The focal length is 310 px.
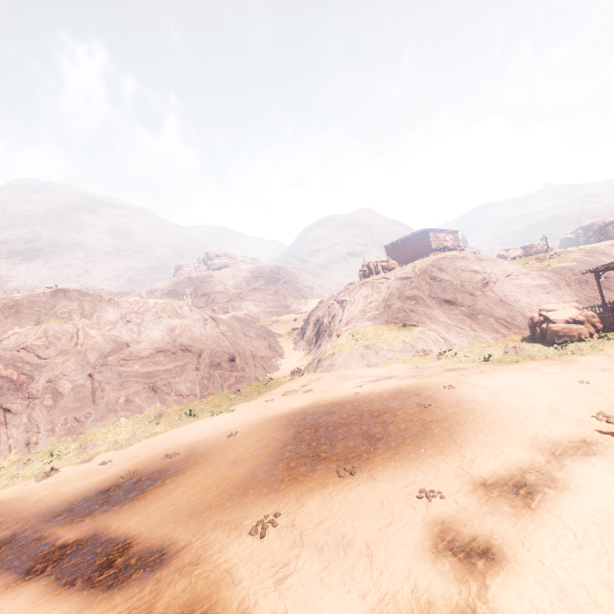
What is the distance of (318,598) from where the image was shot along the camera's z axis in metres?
4.66

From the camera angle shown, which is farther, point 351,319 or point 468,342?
point 351,319

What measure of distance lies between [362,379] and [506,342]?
10554mm

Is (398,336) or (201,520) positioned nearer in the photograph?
(201,520)

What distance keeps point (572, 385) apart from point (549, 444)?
4.98 metres

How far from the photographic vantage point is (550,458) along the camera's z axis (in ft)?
22.4

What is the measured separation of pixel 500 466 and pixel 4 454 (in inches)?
943

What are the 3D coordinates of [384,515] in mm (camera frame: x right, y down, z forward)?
(1532, 4139, 6090)

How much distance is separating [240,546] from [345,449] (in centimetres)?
438

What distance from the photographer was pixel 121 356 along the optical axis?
23906 millimetres

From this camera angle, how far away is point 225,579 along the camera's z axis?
5418 mm

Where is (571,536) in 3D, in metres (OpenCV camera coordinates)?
(3.98, 3.46, 4.62)

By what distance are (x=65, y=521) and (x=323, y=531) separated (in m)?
8.18

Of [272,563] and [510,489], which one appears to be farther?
[510,489]

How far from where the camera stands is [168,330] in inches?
1070

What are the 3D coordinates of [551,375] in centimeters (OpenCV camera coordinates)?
(987, 277, 1241)

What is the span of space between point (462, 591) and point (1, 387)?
92.6ft

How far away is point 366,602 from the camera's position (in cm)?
439

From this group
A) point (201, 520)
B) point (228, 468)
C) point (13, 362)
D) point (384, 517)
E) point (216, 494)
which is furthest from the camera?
point (13, 362)

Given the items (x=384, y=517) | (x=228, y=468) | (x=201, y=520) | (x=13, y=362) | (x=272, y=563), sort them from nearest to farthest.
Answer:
(x=272, y=563), (x=384, y=517), (x=201, y=520), (x=228, y=468), (x=13, y=362)

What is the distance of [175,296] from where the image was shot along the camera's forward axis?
200 ft

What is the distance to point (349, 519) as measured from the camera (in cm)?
628

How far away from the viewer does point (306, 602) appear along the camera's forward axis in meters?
4.66
